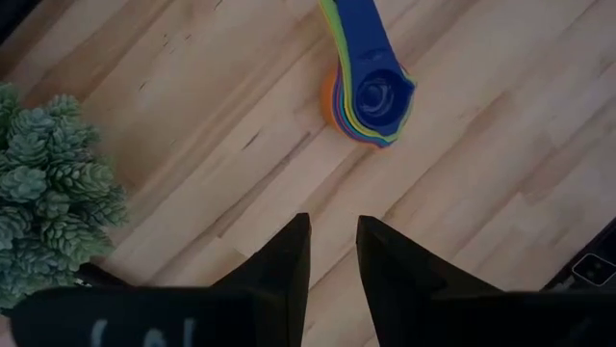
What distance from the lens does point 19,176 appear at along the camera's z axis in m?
0.174

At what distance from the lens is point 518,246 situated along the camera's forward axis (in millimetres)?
472

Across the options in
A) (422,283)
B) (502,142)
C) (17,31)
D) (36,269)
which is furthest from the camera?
(502,142)

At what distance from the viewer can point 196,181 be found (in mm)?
322

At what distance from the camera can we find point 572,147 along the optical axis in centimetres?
44.3

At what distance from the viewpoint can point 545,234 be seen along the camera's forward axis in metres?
0.481

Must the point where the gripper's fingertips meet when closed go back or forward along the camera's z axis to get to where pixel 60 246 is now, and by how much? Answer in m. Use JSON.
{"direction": "forward", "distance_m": 0.085}

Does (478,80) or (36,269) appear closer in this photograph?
(36,269)

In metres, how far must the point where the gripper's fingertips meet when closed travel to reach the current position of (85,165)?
0.191

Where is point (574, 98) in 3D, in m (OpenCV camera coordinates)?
(0.359, -0.106, 0.419)

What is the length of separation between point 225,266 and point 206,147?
138 millimetres

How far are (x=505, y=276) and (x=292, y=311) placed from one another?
53.8cm

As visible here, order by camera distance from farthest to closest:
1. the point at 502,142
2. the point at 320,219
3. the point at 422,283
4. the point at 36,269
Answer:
1. the point at 502,142
2. the point at 320,219
3. the point at 36,269
4. the point at 422,283

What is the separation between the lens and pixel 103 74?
0.902 feet

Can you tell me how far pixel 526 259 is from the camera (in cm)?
48.6

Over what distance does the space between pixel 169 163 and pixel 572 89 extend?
1.682 feet

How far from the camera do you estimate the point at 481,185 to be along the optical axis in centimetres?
42.0

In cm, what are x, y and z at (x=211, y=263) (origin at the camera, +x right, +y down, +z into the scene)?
(-11.2, 9.8, 35.1)

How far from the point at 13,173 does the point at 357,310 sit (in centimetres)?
38.9

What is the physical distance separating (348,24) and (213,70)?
13.4cm

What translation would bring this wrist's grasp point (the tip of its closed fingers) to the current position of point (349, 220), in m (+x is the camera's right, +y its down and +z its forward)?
(0.038, 0.034, 0.273)

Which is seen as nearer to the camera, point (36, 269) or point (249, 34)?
point (36, 269)

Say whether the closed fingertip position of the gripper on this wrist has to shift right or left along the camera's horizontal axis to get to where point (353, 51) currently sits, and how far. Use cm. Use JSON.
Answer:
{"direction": "right", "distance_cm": 2.6}

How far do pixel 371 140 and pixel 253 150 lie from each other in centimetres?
12.2

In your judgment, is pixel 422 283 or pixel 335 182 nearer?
pixel 422 283

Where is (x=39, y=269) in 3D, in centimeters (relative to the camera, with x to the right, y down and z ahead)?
(-17.0, 5.8, 19.3)

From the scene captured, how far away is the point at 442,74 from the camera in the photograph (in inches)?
14.16
